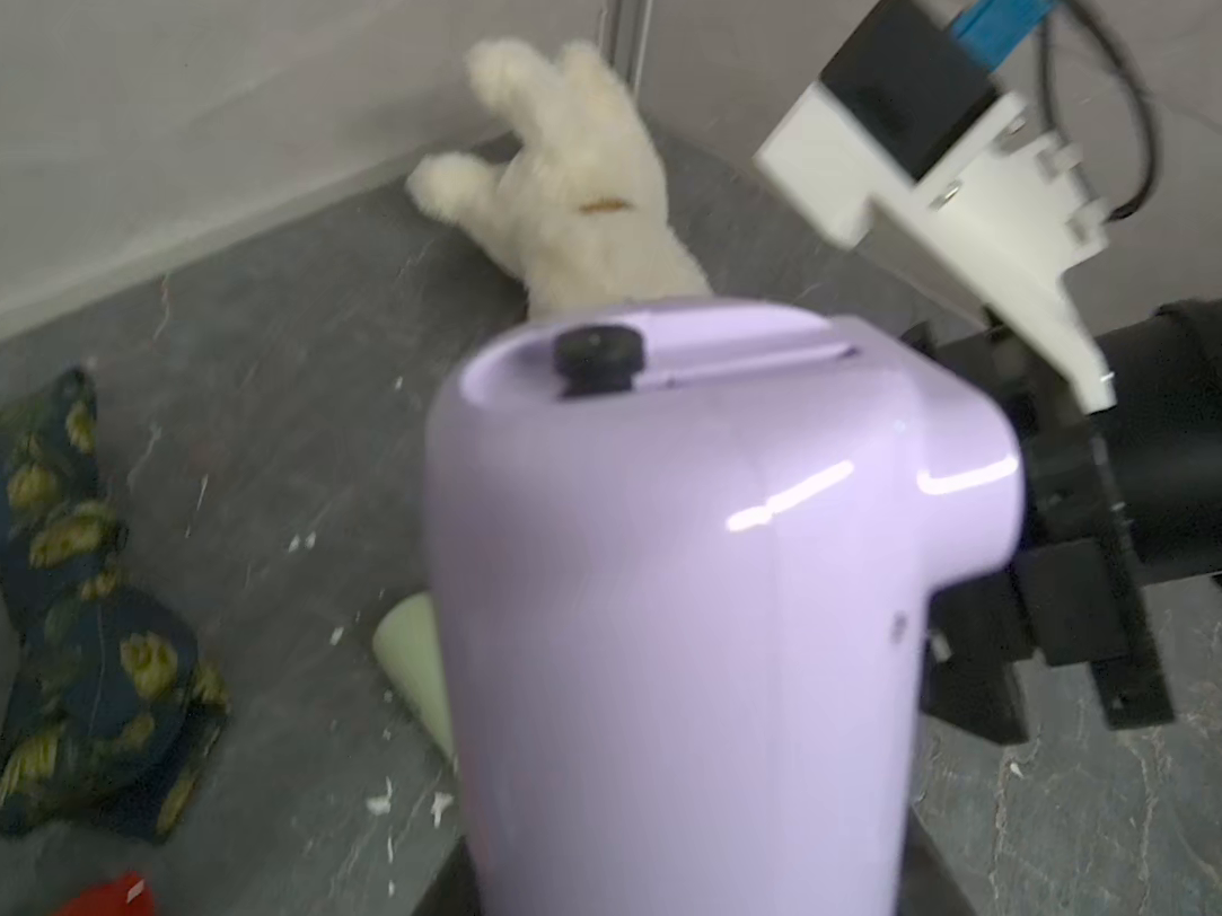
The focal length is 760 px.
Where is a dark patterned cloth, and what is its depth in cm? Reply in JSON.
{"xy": [119, 704], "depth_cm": 29.2}
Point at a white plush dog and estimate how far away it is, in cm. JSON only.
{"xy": [562, 214], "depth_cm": 45.1}
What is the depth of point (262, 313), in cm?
47.6
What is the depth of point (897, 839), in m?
0.067
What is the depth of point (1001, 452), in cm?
6.2
